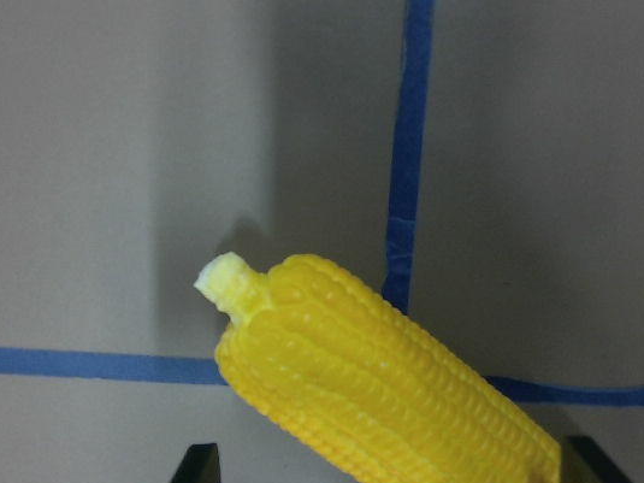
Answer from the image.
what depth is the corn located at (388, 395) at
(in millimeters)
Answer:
164mm
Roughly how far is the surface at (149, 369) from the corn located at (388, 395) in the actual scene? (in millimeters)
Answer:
96mm
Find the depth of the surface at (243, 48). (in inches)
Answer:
7.7in
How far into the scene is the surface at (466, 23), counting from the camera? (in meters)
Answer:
0.193m
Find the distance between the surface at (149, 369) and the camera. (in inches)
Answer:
8.3in
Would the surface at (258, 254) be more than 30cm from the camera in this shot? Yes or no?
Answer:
no
